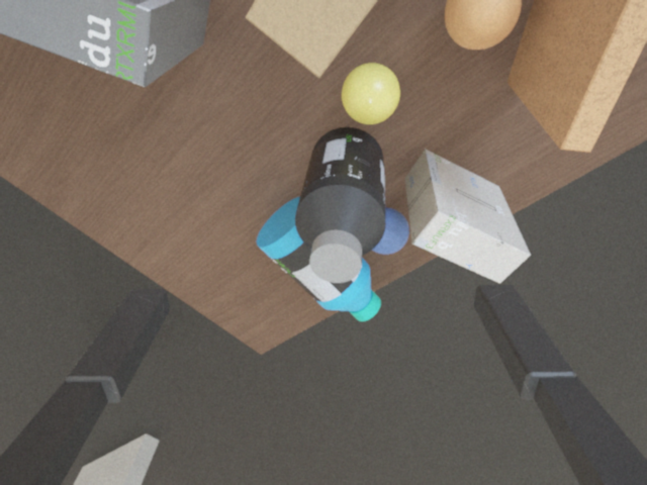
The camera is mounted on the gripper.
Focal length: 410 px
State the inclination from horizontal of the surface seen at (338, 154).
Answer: 90 deg.
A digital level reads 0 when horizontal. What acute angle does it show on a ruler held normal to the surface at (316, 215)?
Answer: 33 deg.
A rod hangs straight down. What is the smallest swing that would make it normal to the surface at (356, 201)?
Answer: 57 deg.
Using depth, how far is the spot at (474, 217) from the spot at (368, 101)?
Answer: 10.4cm.
